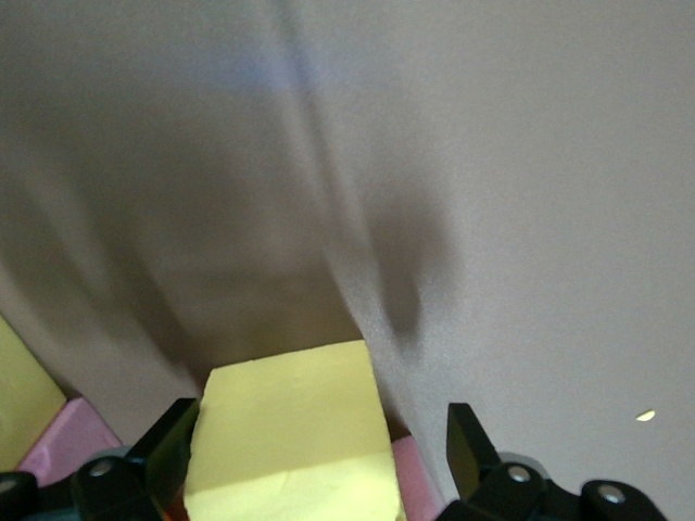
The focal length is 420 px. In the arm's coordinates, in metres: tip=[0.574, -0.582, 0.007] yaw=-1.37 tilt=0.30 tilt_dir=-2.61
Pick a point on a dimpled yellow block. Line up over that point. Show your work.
Dimpled yellow block: at (290, 445)
Spot straight below the gripper: (323, 400)
Offset right in the picture ≈ -0.011 m
Offset up in the picture ≈ 0.023 m (measured in the arm's xy plane; from this camera angle, the point appears below the landing spot)
Picture right, in the arm's axes = (cos(yaw), sin(yaw)) = (cos(-1.37), sin(-1.37)) = (0.199, -0.980)
Picture up, in the arm's axes = (-sin(yaw), cos(yaw)) = (0.980, 0.199)
Move = offset right · picture right + offset up · picture up = -0.011 · (0.199, -0.980) + 0.023 · (0.980, 0.199) = (0.020, 0.015) m
Goal = tip + move = (0.574, -0.582) + (0.020, 0.015) = (0.594, -0.567) m
Length of the move = √(0.020² + 0.015²) = 0.025 m
Already lined up (within 0.02 m)? 0.025 ≥ 0.02, so no
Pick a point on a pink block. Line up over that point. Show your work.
Pink block: at (78, 433)
Spot straight below the gripper: (323, 400)
Offset right in the picture ≈ -0.094 m
Offset up in the picture ≈ 0.002 m
Picture right, in the arm's axes = (cos(yaw), sin(yaw)) = (cos(-1.37), sin(-1.37)) = (0.199, -0.980)
Picture up, in the arm's axes = (-sin(yaw), cos(yaw)) = (0.980, 0.199)
Move = offset right · picture right + offset up · picture up = -0.094 · (0.199, -0.980) + 0.002 · (0.980, 0.199) = (-0.017, 0.093) m
Goal = tip + move = (0.574, -0.582) + (-0.017, 0.093) = (0.557, -0.489) m
Length of the move = √((-0.017)² + 0.093²) = 0.095 m
Already lined up (within 0.02 m)? 0.095 ≥ 0.02, so no
